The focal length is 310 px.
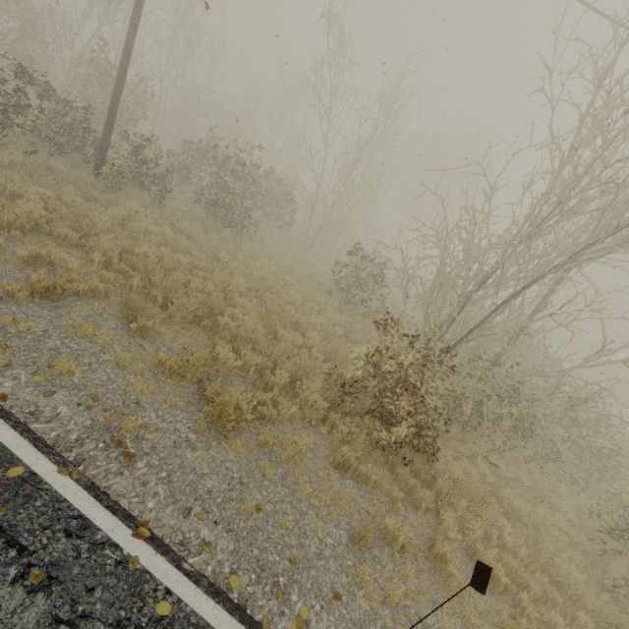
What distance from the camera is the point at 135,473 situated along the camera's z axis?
3973mm

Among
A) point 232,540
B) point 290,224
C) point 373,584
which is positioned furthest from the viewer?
point 290,224

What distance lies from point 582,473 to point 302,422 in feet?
33.6

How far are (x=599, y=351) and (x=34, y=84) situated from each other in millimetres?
16664

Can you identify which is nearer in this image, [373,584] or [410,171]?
[373,584]

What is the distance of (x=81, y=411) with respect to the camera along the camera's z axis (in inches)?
170

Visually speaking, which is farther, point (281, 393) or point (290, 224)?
point (290, 224)

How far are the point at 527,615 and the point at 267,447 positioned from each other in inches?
189

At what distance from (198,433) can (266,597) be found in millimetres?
2293

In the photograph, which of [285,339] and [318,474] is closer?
[318,474]

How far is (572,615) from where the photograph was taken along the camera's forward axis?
544 centimetres

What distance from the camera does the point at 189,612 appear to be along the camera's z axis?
9.95ft

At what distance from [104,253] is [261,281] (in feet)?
14.9

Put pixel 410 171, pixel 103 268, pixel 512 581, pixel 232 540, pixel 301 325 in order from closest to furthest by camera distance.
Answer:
pixel 232 540 < pixel 512 581 < pixel 103 268 < pixel 301 325 < pixel 410 171

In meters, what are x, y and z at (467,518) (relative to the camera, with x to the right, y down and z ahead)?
(2.82, 3.76, 5.79)

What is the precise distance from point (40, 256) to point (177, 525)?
5.92 meters

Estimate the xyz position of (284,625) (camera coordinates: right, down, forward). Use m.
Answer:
(-0.33, 3.37, 3.41)

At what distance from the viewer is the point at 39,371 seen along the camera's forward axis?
14.5ft

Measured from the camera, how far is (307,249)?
18.4 meters

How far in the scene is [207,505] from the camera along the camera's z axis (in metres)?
4.10

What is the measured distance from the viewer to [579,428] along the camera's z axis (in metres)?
9.55

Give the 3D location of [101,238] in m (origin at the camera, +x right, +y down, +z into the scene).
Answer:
(-5.32, -1.91, 7.87)

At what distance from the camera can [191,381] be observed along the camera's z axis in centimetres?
575
